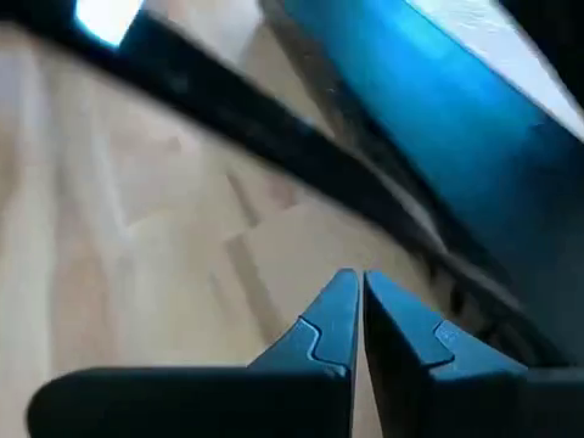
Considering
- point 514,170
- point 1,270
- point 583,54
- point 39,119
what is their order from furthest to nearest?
point 39,119 → point 1,270 → point 514,170 → point 583,54

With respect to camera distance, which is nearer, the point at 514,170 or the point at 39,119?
the point at 514,170

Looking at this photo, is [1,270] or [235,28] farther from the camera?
[235,28]

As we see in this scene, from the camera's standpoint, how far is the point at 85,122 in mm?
275

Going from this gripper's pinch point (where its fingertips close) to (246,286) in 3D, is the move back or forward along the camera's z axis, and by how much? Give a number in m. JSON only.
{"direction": "forward", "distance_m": 0.066}

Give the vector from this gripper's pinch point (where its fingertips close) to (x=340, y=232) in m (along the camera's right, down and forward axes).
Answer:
(0.002, -0.013, 0.067)

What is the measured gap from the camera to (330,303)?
0.080 metres

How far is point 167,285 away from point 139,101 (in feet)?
0.485

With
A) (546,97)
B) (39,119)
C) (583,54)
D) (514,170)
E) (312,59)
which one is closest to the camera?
(583,54)

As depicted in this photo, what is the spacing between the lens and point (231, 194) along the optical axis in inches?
8.07

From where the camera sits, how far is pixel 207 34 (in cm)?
29.9

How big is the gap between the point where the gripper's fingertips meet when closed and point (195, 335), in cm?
8.9

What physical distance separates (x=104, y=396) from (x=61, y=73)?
0.352 metres

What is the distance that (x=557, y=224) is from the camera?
0.362 ft

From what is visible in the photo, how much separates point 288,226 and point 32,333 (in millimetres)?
129

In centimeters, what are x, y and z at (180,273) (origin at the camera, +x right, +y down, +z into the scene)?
(-5.1, 2.5, 18.7)

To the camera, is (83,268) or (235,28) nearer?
(83,268)

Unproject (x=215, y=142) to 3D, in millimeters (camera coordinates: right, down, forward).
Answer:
(-43, -43, 230)

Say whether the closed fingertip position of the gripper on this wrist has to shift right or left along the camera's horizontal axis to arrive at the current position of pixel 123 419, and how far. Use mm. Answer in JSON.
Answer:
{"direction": "left", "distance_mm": 34}

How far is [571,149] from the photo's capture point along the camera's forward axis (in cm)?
12.2

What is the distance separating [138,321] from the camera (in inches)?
7.02

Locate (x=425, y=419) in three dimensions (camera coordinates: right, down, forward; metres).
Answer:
(0.020, 0.030, 0.058)

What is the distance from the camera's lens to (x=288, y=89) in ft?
0.785

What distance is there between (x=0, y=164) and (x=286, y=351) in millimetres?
289

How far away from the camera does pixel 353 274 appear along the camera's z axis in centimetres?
9.9

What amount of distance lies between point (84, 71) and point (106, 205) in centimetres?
14.9

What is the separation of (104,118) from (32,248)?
98mm
